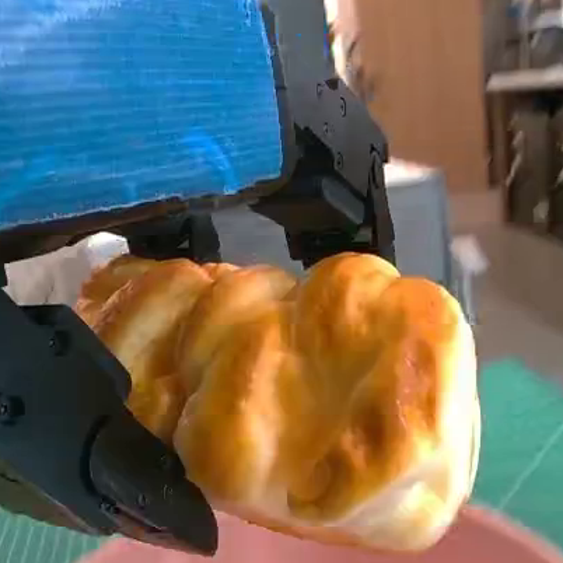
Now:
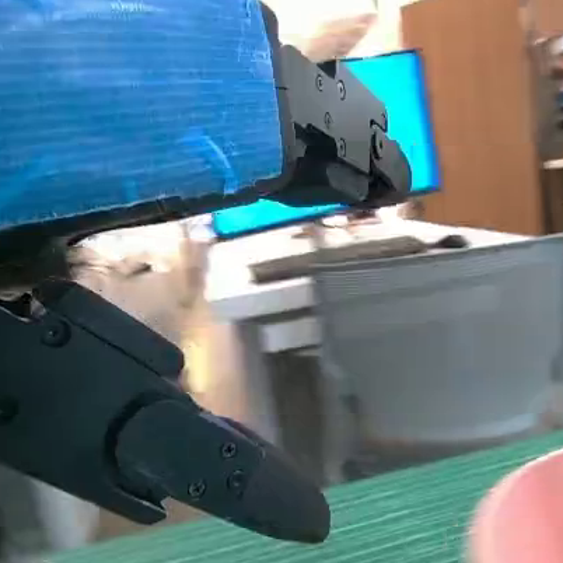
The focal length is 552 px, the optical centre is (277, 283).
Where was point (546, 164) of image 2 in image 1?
[489, 85]
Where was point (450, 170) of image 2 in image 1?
[395, 88]
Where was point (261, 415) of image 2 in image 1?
hidden
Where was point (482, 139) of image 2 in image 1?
[428, 55]
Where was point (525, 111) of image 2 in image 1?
[472, 25]
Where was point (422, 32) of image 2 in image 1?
out of view
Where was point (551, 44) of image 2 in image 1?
out of view
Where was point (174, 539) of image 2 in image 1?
out of view
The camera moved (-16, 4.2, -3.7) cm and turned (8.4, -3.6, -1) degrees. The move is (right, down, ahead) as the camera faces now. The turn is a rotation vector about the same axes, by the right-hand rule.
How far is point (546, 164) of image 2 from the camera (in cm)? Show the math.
Match in image 1: (489, 85)
Lens distortion: small
Corrected for the turn = (489, 85) rotated by (-8.4, 3.6, 1) degrees = (523, 172)
Parallax in x = 523 - 546 = -23 px
Pixels from centre = 523 - 277 = 246 px
Depth = (focal length * move right - pixels from centre * move ahead) / parallax = (552 * (-16) - 246 * (-3.7)) / (-23) = (-8832 - (-910.2)) / (-23) = -7921.8 / (-23) = 344.4 cm
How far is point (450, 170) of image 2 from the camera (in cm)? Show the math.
Match in image 1: (395, 88)
Lens distortion: small
Corrected for the turn = (395, 88) rotated by (-8.4, 3.6, 1) degrees = (429, 175)
Parallax in x = 429 - 450 = -21 px
Pixels from centre = 429 - 277 = 152 px
Depth = (focal length * move right - pixels from centre * move ahead) / parallax = (552 * (-16) - 152 * (-3.7)) / (-21) = (-8832 - (-562.4)) / (-21) = -8269.6 / (-21) = 393.8 cm
